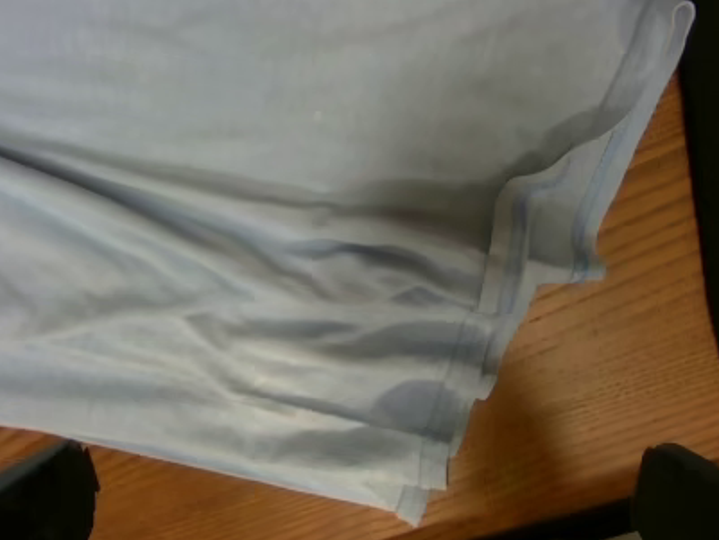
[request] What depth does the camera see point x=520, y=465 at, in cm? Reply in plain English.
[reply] The estimated depth of point x=520, y=465 from the camera is 35.2cm.
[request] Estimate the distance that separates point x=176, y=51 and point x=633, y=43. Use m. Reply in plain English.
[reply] Between point x=176, y=51 and point x=633, y=43, the distance is 0.213m.
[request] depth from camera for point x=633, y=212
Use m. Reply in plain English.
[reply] Seen from the camera, point x=633, y=212 lies at a depth of 0.288m.
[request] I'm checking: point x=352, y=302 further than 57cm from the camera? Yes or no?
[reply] No.
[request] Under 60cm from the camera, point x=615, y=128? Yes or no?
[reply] Yes.
